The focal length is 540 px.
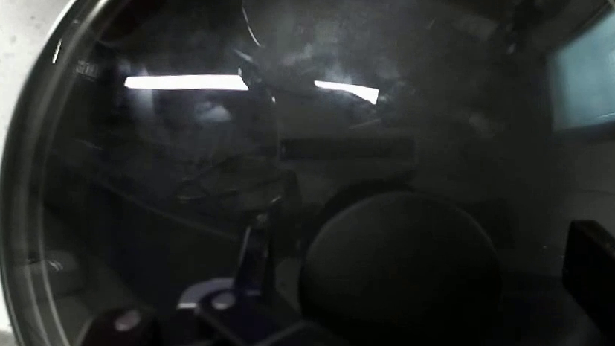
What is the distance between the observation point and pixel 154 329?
0.343ft

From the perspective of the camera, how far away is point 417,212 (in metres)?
0.149

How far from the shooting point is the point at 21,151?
0.206 meters

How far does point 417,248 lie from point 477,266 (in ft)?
0.055

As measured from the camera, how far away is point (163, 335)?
10.7 centimetres

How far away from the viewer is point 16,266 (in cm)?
20.8

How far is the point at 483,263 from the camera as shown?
0.147m

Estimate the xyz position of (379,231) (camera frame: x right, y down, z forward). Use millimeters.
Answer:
(20, 16, 149)

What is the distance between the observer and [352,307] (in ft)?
0.479

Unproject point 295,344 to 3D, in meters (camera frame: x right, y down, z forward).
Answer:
(-0.002, 0.029, 0.091)

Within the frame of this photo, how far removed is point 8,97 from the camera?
0.850 ft

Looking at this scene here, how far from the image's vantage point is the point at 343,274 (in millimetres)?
148

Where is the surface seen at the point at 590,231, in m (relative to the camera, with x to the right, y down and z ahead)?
(0.077, 0.016, 0.146)
